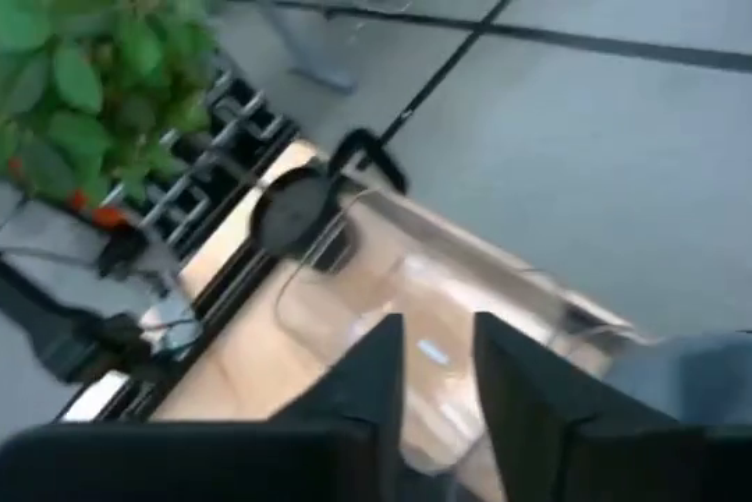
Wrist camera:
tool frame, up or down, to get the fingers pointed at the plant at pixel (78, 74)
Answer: Go up.
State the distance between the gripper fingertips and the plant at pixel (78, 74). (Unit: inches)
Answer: 11.7 inches in a straight line.
